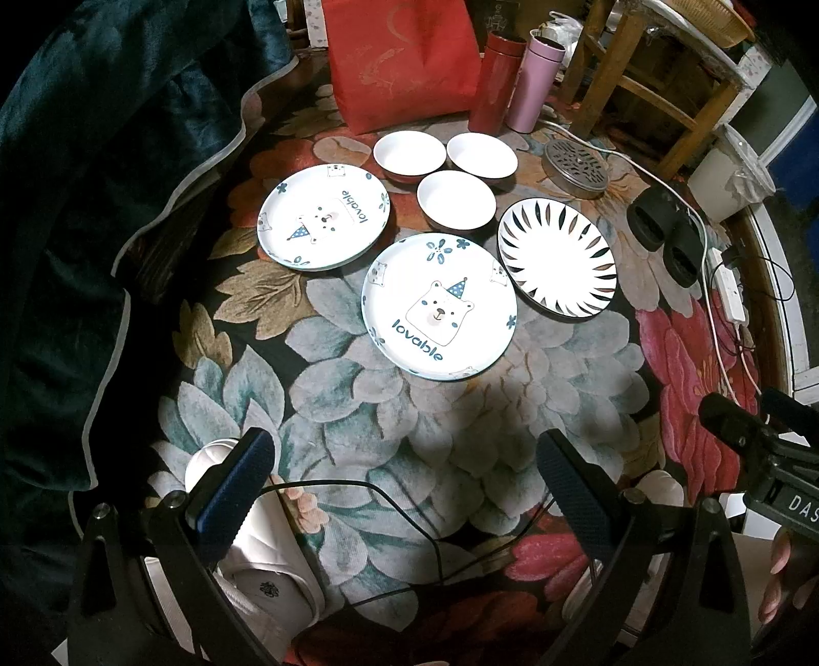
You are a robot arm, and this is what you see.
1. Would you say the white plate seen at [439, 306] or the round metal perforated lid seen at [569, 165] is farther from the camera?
The round metal perforated lid.
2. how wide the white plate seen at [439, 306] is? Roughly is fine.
0.19 metres.
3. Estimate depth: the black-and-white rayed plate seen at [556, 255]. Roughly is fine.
0.43 metres.
